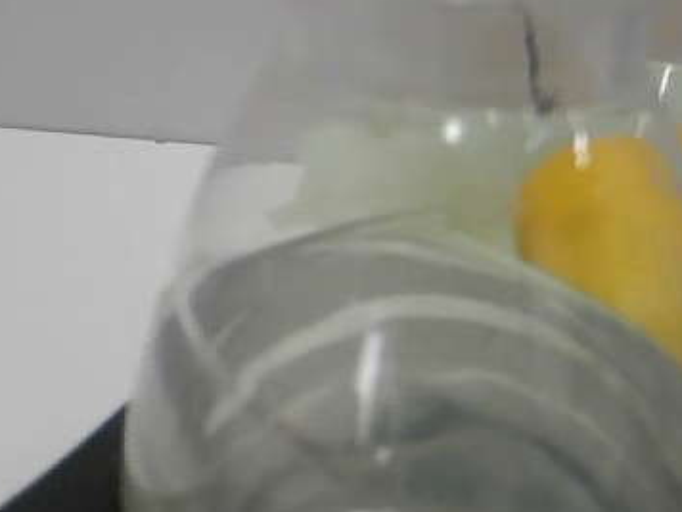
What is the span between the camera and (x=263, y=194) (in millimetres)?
320

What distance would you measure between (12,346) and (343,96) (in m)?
0.155

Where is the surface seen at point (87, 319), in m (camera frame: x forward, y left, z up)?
(0.266, 0.069, -0.017)

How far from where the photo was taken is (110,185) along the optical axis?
323mm

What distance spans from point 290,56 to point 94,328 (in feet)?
0.438

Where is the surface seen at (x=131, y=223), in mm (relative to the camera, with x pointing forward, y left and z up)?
(305, 67, 11)

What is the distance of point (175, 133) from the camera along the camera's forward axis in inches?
13.87

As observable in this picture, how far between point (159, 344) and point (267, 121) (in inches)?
4.60

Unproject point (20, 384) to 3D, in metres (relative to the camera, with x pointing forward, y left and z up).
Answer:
(0.245, 0.080, -0.032)

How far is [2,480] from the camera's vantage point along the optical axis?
22.0 centimetres

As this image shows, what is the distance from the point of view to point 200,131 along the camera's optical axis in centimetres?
35.1

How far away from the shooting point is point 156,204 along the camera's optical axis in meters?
0.315

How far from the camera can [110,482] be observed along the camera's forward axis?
3.71 inches

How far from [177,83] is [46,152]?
0.168ft

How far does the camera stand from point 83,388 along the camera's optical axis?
0.245m

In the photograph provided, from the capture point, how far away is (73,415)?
0.237 m
